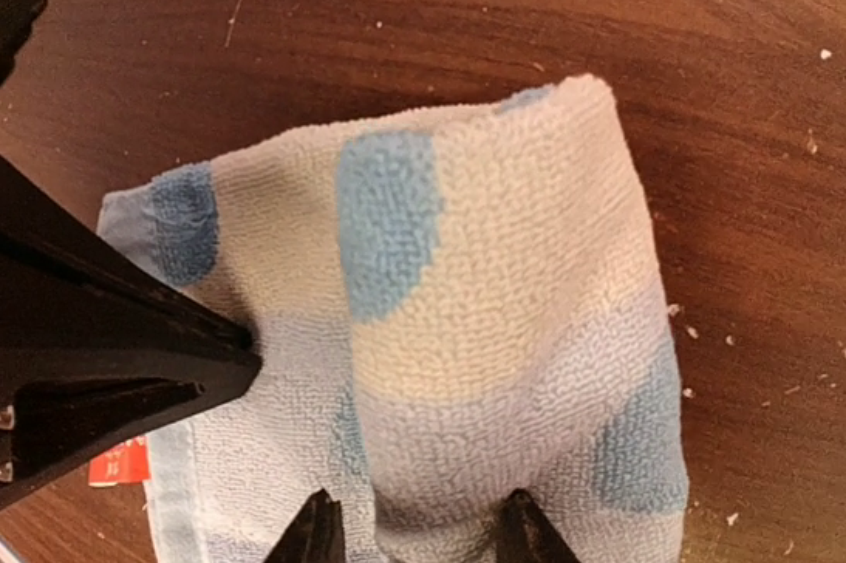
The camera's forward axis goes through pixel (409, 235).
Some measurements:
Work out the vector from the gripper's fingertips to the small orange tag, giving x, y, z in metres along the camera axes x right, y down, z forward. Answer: -0.087, 0.014, 0.039
